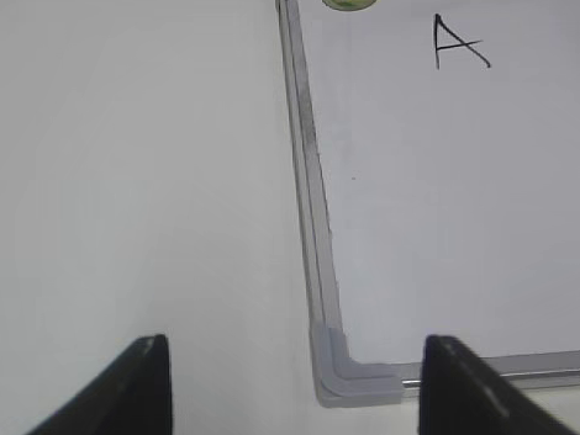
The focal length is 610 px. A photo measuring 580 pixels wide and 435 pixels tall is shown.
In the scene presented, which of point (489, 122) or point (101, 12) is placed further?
point (101, 12)

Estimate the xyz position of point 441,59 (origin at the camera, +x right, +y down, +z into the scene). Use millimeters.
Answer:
(129, -136, 527)

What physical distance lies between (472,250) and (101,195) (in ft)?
0.886

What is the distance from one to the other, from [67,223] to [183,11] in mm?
271

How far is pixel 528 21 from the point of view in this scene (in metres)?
0.553

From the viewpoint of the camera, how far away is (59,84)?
21.31 inches

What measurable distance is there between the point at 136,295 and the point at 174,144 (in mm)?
141

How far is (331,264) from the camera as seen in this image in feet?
1.328

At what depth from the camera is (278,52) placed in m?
0.554

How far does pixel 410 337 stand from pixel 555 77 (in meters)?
0.274

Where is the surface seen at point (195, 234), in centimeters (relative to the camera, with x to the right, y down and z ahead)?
(-6.7, 1.2, 42.9)

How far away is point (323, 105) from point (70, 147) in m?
0.209

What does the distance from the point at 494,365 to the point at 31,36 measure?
1.674ft

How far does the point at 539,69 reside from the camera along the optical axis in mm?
513

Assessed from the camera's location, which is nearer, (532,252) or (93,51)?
(532,252)

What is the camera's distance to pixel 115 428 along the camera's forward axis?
87mm

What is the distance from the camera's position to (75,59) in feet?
1.844

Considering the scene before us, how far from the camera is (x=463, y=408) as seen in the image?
0.095 m

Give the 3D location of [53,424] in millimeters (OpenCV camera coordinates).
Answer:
(-33, 29, 85)

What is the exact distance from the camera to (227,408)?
350 millimetres

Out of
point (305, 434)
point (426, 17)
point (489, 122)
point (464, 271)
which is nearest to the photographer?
point (305, 434)

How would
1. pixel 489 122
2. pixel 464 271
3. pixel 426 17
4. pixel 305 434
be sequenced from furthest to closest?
pixel 426 17, pixel 489 122, pixel 464 271, pixel 305 434
